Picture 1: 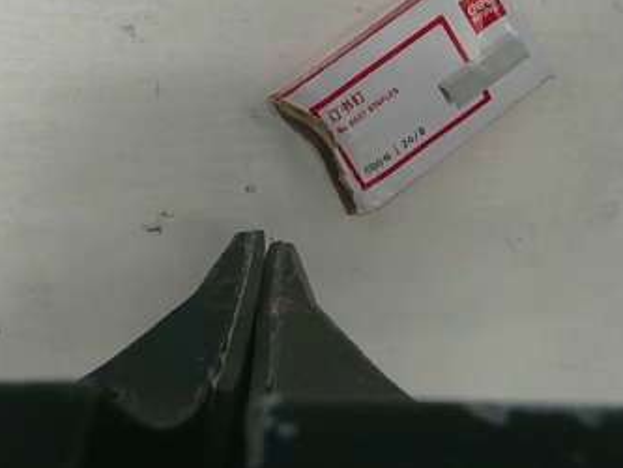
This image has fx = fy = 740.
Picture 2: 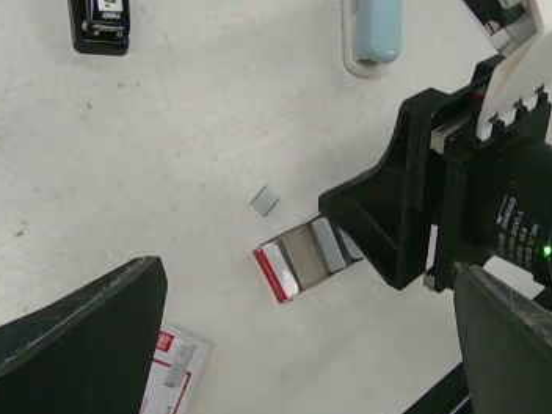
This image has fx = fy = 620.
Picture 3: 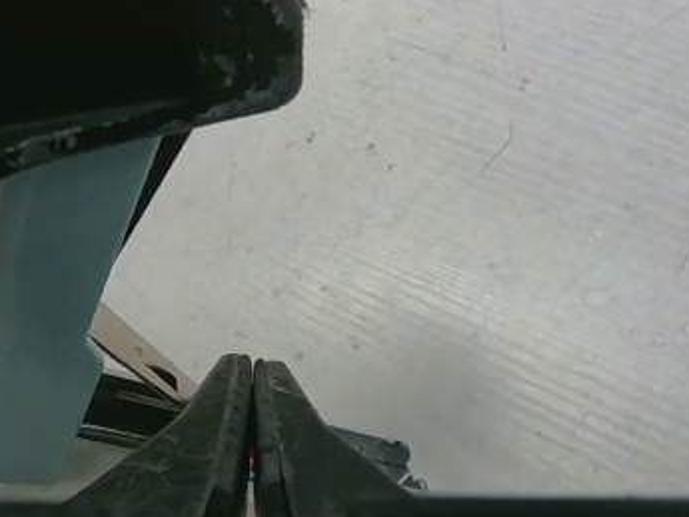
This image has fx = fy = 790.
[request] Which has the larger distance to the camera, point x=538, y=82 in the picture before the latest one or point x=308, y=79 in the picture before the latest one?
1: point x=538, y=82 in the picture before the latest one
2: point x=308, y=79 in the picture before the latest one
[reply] 2
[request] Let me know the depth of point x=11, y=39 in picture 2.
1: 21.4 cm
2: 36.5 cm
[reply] 2
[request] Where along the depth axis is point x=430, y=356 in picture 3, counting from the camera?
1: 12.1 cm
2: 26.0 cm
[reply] 2
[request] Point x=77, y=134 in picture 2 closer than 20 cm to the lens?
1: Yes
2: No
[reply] 2
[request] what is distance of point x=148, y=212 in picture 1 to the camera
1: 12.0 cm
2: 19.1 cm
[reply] 2
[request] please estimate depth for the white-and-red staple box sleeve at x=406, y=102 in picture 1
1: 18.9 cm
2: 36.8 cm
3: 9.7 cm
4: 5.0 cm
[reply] 1
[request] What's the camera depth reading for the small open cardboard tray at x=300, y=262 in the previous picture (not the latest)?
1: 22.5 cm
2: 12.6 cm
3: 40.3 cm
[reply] 3
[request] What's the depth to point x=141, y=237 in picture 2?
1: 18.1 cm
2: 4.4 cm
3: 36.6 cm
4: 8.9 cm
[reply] 3
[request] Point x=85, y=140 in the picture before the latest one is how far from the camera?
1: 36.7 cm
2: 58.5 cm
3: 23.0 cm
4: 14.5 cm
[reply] 1
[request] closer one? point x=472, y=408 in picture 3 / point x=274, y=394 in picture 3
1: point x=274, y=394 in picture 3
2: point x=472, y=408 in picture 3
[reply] 1
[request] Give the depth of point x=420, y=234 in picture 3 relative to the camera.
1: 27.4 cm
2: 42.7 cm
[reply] 1
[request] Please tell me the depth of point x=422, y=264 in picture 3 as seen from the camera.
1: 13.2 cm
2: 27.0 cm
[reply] 2
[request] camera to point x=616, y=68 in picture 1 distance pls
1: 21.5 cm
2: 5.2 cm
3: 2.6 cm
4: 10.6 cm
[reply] 1
